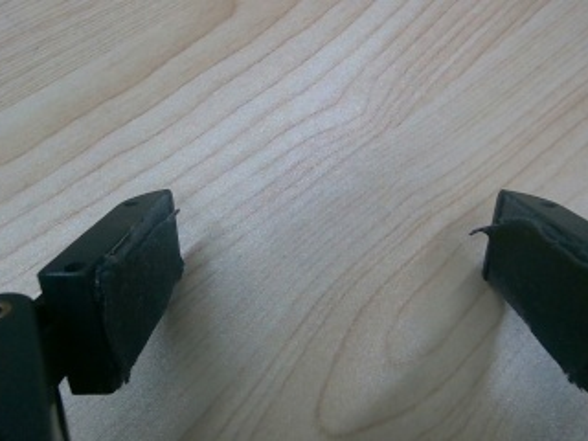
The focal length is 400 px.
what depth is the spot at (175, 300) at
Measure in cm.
Somewhere near 10.0 centimeters.
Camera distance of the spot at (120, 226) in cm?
Approximately 7.5 centimeters.
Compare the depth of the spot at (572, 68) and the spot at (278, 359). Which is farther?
That would be the spot at (572, 68).
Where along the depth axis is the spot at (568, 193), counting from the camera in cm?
Around 11.1 centimeters.
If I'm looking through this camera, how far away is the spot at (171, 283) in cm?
Approximately 9.3 centimeters.
